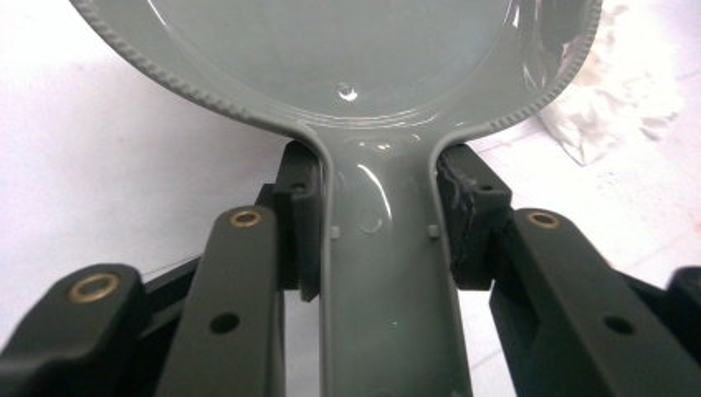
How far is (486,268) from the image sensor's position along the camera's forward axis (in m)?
0.086

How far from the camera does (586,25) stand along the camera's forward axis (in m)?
0.120

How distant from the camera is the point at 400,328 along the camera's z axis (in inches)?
3.30

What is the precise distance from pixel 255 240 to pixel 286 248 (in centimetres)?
1.4

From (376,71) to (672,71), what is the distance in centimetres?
28.3

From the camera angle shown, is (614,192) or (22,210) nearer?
(22,210)

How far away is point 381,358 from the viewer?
0.080 metres

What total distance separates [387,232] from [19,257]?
15.0 centimetres

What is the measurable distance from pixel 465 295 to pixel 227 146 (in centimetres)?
13.6

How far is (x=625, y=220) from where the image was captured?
0.202 metres

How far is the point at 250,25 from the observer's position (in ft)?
0.394

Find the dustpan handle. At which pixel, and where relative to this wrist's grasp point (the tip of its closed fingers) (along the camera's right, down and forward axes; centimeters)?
(389, 273), offset (0.5, 2.4, -1.7)

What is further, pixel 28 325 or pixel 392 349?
pixel 392 349

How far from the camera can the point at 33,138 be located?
0.533ft

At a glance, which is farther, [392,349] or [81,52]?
[81,52]

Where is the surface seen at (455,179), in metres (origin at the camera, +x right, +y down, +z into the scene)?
(0.026, -0.005, 0.089)

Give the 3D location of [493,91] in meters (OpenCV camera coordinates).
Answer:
(0.049, -0.036, 0.122)

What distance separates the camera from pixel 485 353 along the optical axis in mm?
157
